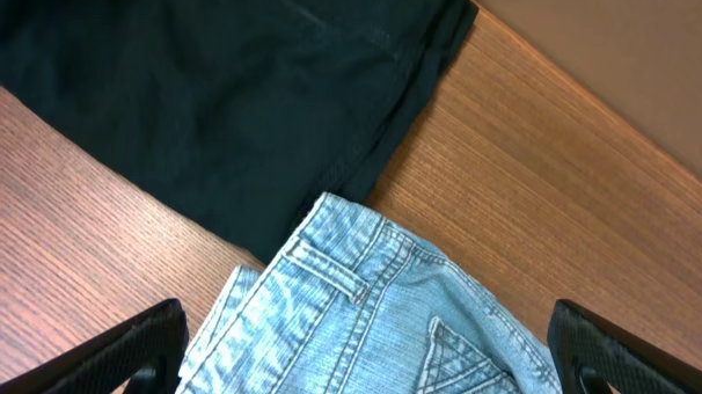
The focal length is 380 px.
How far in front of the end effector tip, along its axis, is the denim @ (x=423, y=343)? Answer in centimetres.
8.4 cm.
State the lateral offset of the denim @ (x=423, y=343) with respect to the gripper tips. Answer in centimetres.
Right: 3.1 cm.
